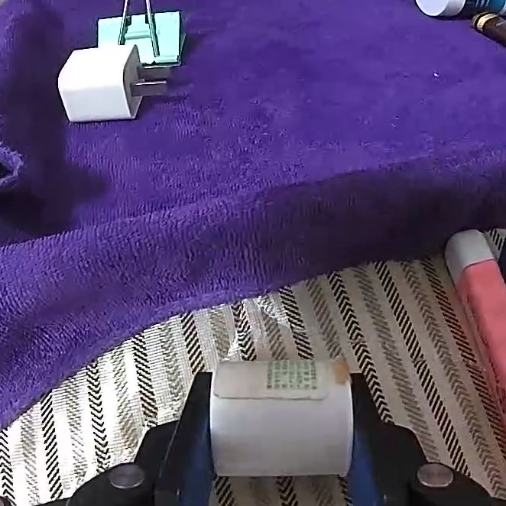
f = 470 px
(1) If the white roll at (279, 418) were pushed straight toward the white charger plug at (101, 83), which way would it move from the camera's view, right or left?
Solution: left
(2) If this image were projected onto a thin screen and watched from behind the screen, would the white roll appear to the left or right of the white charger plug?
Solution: left
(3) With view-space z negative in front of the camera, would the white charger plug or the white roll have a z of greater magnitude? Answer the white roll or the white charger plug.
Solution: the white charger plug
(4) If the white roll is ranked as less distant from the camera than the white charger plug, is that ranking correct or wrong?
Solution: correct
